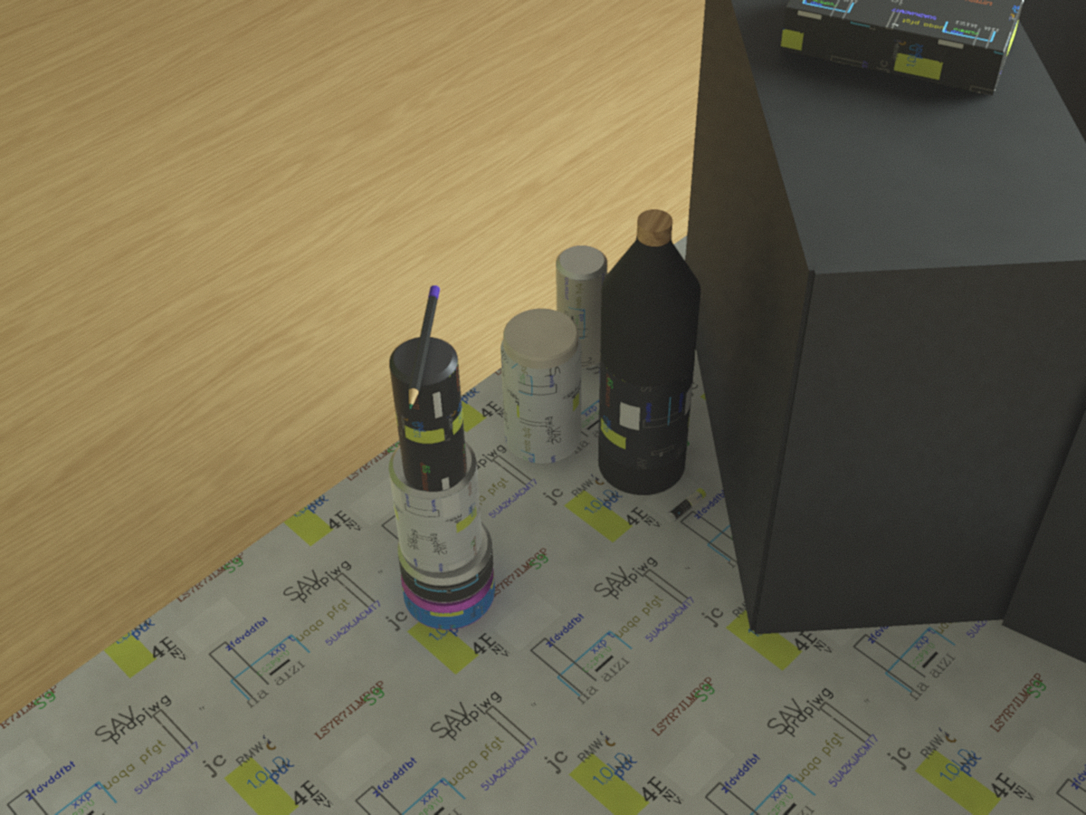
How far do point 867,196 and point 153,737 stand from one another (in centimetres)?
74.3

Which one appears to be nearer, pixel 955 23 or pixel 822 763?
pixel 955 23

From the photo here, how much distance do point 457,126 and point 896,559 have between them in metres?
2.239

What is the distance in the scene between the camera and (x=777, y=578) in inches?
47.53

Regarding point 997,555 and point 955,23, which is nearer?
point 955,23

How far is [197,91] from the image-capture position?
3350 mm

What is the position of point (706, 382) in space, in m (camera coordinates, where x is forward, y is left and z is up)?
(1.457, -0.170, 0.026)

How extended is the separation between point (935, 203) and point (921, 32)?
165 mm

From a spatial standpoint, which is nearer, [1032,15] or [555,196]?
[1032,15]

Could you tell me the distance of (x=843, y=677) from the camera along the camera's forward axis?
123.6cm

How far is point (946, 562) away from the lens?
47.47 inches

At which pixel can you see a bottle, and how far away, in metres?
(647, 361), 1.246 metres

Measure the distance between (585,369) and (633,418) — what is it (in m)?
0.208

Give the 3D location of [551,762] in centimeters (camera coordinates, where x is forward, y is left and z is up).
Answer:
(118.4, -0.7, -30.0)

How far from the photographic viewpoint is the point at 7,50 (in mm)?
3484

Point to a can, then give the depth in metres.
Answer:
(437, 519), 1.175 metres

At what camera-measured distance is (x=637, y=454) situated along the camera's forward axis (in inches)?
52.66

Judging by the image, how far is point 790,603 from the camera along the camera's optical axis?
48.67 inches

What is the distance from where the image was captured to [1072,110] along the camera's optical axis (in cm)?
151.6
